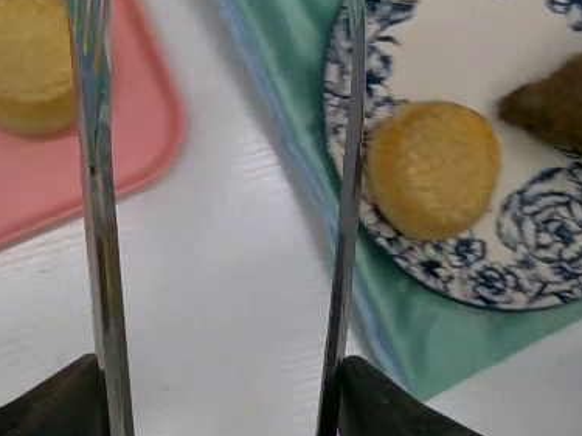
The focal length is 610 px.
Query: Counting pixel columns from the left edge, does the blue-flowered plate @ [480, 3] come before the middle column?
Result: no
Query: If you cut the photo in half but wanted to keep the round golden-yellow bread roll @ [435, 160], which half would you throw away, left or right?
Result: left
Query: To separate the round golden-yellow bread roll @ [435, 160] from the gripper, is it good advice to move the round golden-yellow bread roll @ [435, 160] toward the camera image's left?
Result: no
